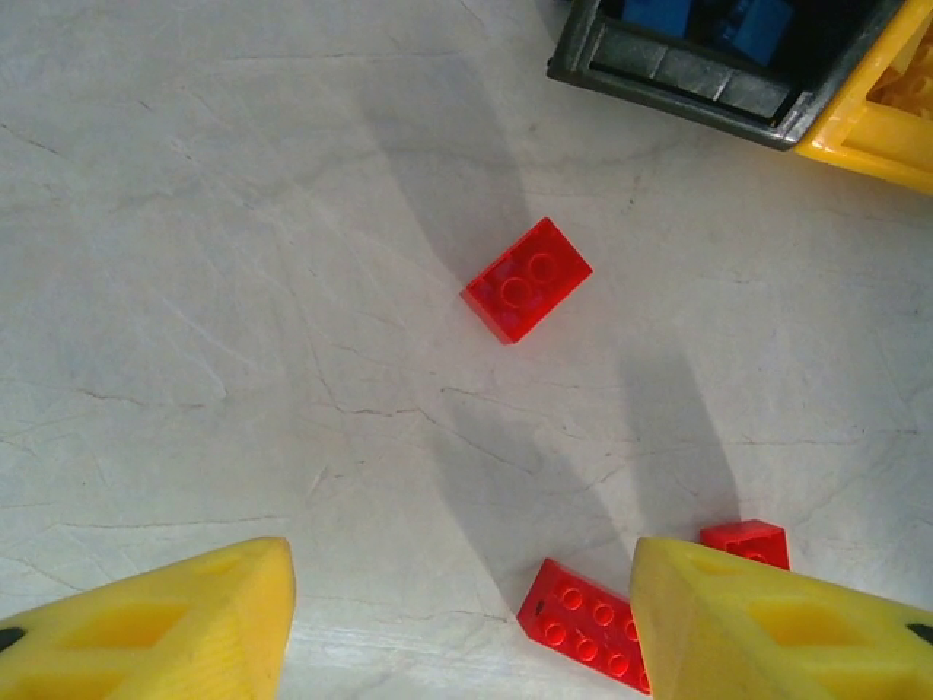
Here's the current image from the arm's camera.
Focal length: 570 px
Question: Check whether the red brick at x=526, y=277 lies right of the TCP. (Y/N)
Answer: Y

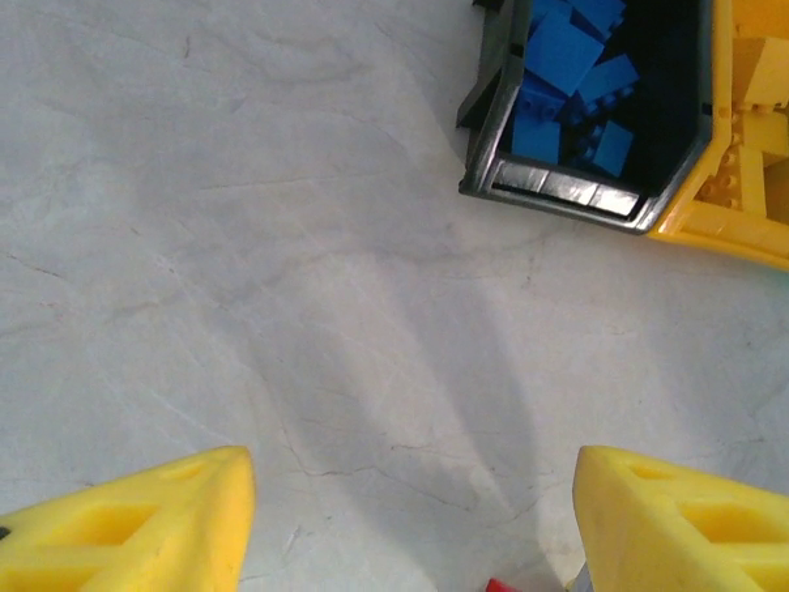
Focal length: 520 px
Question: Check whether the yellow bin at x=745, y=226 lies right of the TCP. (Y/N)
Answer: Y

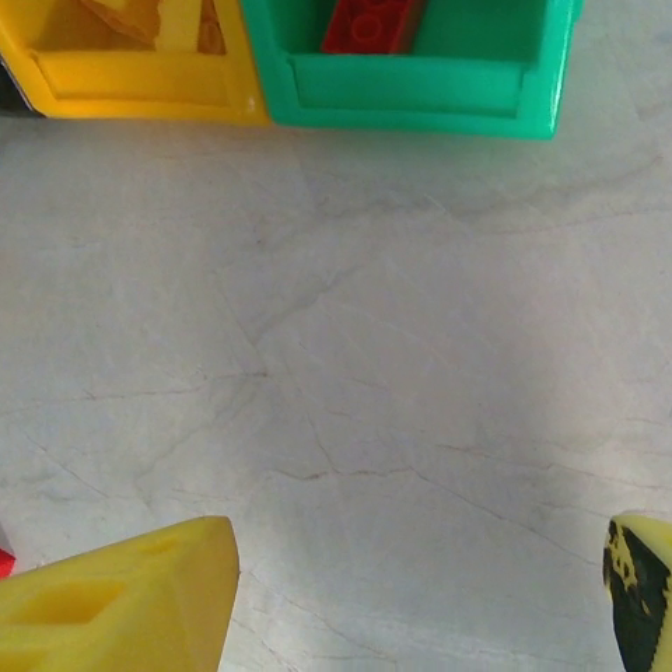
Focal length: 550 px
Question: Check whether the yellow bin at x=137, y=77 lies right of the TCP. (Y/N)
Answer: N

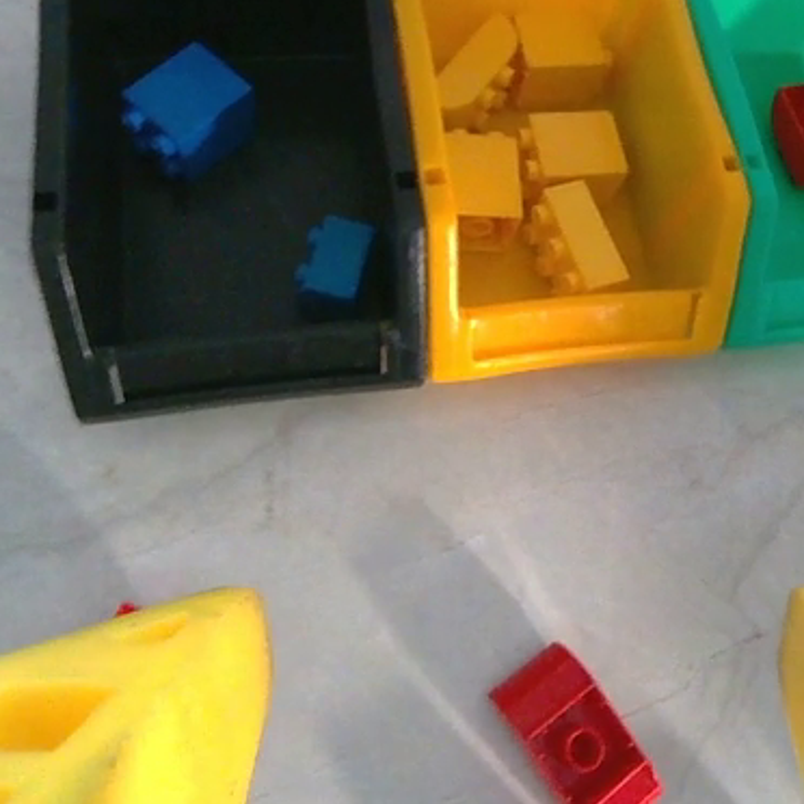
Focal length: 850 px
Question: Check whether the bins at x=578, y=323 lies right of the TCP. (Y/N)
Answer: Y

